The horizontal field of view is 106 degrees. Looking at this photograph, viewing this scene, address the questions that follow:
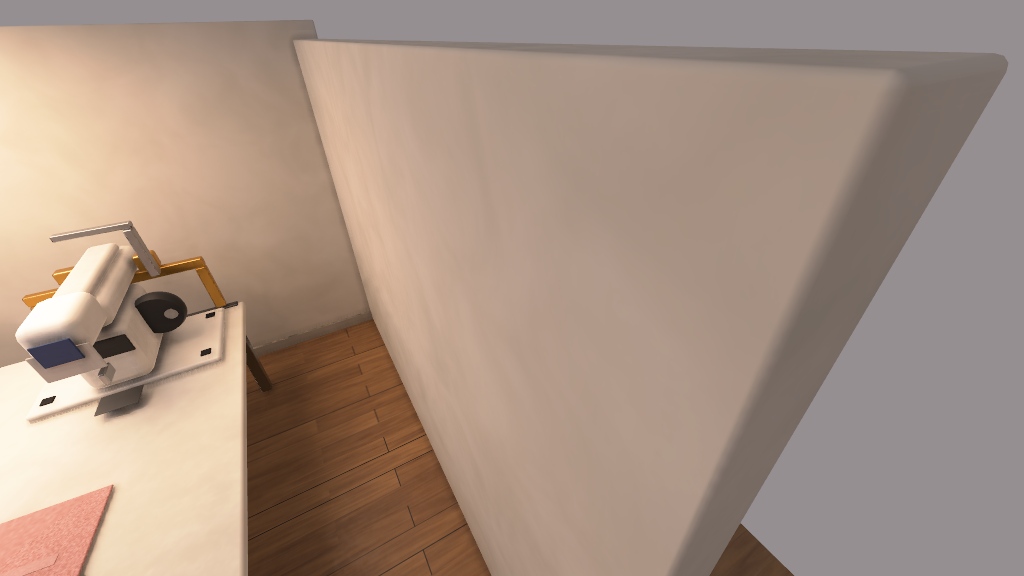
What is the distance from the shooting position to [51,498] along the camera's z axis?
5.094 feet

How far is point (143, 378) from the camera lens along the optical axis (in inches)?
80.33

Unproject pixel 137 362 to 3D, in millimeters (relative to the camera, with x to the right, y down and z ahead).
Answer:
(-1908, 380, 1992)

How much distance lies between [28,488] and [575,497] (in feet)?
7.584

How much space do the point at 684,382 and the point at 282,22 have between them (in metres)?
3.061

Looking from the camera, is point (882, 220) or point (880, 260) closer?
point (882, 220)

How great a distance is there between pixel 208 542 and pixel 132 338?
1.186 metres

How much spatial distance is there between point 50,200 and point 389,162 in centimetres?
253.0

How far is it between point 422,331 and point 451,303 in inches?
21.97

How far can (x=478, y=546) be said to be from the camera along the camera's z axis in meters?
1.995

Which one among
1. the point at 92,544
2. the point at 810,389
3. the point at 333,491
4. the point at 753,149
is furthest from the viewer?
the point at 333,491

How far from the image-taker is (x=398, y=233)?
1353 millimetres

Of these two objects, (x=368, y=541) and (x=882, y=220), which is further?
(x=368, y=541)

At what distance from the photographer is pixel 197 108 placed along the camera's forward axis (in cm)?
236.7

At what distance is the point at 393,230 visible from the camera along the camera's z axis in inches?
55.81

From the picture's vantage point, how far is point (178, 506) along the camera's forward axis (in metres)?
1.511

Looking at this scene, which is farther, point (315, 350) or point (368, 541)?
point (315, 350)

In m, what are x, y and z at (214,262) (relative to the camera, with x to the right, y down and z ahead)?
(-2.126, -0.182, 2.794)

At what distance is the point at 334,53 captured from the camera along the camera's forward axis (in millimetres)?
1382

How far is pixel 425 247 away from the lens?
3.541ft

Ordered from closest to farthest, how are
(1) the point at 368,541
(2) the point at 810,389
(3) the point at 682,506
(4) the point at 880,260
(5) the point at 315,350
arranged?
(4) the point at 880,260, (2) the point at 810,389, (3) the point at 682,506, (1) the point at 368,541, (5) the point at 315,350

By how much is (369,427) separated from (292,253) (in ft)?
4.823

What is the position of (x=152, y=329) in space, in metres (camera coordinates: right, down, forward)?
(-2.000, 0.231, 2.175)
